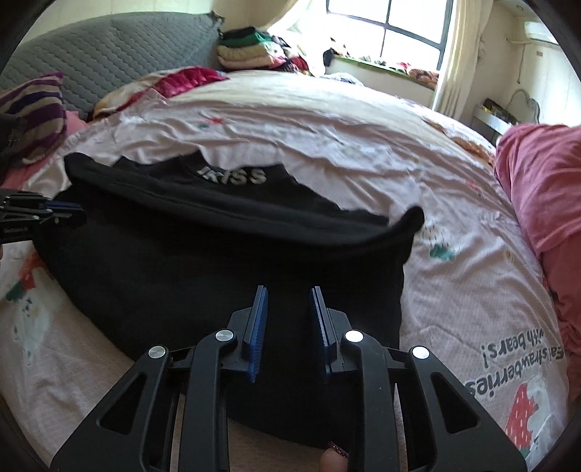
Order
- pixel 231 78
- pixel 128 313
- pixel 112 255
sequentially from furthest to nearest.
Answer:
pixel 231 78 > pixel 112 255 > pixel 128 313

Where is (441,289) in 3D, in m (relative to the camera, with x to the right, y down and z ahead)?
(0.151, 0.050, 0.178)

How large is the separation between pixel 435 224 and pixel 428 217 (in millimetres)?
13

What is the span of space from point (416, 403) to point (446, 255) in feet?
0.71

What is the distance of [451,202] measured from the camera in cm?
29.6

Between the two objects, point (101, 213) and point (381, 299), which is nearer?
point (381, 299)

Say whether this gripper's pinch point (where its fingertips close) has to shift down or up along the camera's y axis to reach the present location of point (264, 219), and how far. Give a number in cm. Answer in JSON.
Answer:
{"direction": "up", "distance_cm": 5.0}

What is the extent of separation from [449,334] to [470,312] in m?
0.04

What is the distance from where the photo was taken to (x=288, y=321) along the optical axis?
11.9 cm

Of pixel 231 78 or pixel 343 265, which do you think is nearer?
pixel 343 265

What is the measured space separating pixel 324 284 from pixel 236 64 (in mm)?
1972

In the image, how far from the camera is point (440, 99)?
68.94 inches

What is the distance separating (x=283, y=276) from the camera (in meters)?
0.14

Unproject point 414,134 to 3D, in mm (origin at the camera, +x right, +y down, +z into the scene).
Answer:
(379, -311, 541)

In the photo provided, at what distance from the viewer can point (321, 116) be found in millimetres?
479

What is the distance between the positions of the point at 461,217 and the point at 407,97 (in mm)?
2677

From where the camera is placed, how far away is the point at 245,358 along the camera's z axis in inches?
2.69

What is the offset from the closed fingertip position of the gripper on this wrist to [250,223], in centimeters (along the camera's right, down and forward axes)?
(-2.7, -4.7, 2.3)

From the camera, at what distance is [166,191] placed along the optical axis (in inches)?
7.17

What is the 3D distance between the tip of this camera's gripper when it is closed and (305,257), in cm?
3.0

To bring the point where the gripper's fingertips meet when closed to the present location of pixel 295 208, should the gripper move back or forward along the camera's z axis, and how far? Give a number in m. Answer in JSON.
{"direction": "forward", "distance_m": 0.102}

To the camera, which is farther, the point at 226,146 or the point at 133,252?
the point at 226,146

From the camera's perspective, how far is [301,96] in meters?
0.72

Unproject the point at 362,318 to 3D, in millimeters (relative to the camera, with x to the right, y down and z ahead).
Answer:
(48, 52, 132)

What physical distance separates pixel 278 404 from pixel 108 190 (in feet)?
0.88

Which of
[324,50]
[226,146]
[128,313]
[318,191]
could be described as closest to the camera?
[128,313]

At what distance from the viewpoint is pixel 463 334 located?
14.1 cm
